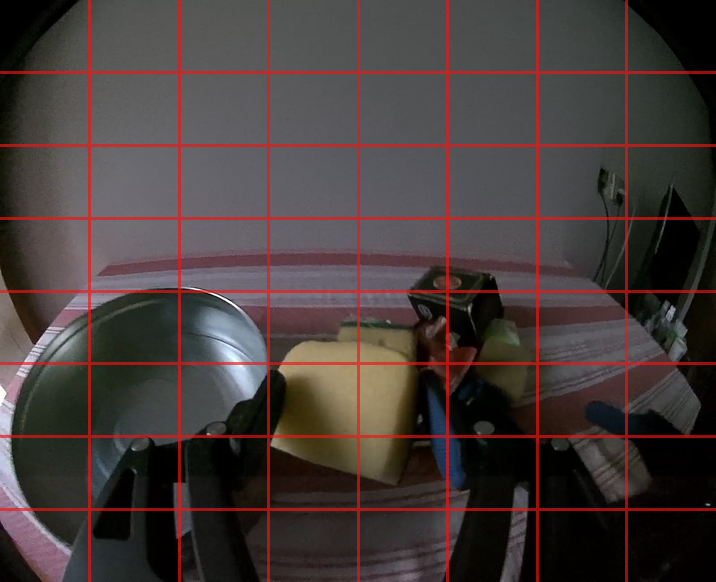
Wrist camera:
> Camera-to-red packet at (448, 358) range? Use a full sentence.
From the viewpoint of this photo, the red packet at (448, 358) is 21 cm away.
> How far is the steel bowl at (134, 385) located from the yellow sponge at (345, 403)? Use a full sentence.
As the crow flies, the steel bowl at (134, 385) to the yellow sponge at (345, 403) is 24 cm.
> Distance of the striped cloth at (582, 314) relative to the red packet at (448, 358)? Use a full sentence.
The red packet at (448, 358) and the striped cloth at (582, 314) sit about 36 cm from each other.
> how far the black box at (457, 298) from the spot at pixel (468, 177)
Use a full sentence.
As the crow flies, the black box at (457, 298) to the spot at pixel (468, 177) is 34 cm.
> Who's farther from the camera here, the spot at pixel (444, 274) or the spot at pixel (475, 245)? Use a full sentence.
Comparing the spot at pixel (444, 274) with the spot at pixel (475, 245), the object at greater depth is the spot at pixel (475, 245).
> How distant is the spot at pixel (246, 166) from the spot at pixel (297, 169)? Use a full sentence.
The 3D distance between the spot at pixel (297, 169) and the spot at pixel (246, 166) comes to 9 cm.
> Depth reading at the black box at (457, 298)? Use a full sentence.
The z-distance from the camera to the black box at (457, 298) is 25 cm.
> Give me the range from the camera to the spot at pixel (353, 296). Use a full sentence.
By my estimate, the spot at pixel (353, 296) is 36 cm from the camera.
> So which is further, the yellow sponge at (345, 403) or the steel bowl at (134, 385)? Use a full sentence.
Of the yellow sponge at (345, 403) and the steel bowl at (134, 385), the more distant from the viewpoint is the steel bowl.
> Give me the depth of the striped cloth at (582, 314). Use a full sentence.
The z-distance from the camera to the striped cloth at (582, 314) is 36 cm.
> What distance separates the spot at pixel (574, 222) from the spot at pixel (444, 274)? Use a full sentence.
distance from the spot at pixel (574, 222) to the spot at pixel (444, 274) is roughly 60 cm
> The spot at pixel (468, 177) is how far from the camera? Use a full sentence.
From the lens, the spot at pixel (468, 177) is about 45 cm away.
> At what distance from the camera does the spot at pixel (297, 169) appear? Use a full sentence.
The spot at pixel (297, 169) appears at a camera distance of 41 cm.
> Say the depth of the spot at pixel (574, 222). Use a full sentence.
The spot at pixel (574, 222) lies at roughly 54 cm from the camera.
